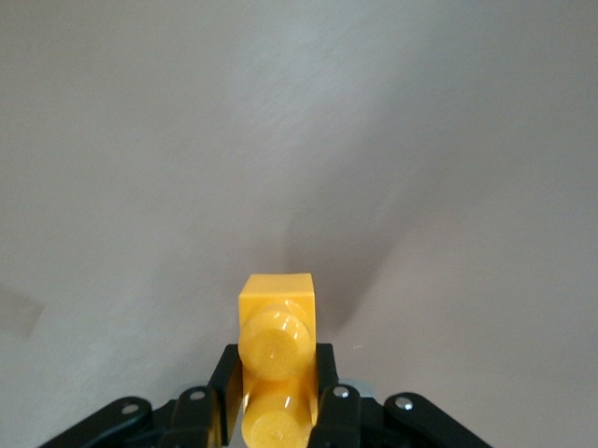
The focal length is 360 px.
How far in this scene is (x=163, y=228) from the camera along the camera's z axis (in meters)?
0.207

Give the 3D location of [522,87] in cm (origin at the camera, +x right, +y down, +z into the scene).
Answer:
(13.2, -8.5, 21.5)

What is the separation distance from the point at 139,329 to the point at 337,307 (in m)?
0.118

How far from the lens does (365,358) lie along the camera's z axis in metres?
0.224

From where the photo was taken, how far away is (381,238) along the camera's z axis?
0.217 m

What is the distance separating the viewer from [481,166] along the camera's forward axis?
218 mm

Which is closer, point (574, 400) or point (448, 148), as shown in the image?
point (448, 148)

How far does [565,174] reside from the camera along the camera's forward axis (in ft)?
0.729

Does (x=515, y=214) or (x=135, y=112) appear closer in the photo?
(x=135, y=112)

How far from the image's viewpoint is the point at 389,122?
21.1 cm

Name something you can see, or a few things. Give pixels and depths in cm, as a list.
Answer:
- block (277, 341): 13.8 cm

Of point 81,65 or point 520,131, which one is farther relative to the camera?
point 520,131

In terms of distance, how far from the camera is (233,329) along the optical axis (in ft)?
0.708

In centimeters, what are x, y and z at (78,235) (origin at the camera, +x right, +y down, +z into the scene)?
(-12.7, 0.4, 20.4)

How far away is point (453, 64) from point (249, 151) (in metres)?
0.130

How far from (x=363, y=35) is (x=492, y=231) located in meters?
0.141

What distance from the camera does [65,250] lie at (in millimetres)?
204

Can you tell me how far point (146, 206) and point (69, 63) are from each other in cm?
8.7
